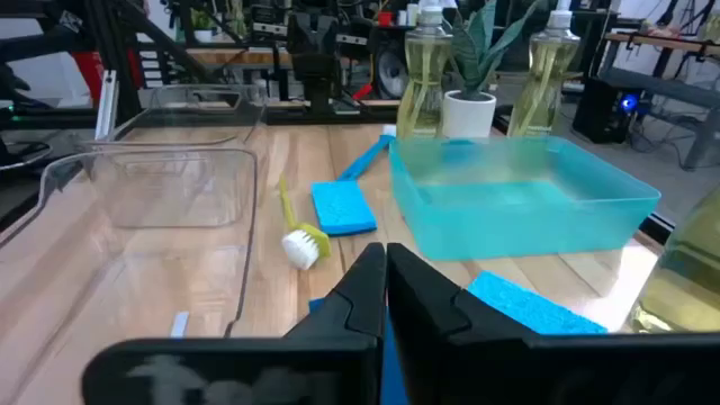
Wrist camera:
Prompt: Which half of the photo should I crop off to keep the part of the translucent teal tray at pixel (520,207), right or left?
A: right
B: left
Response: B: left

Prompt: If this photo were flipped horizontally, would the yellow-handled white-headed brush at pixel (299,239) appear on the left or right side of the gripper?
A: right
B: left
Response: A: right

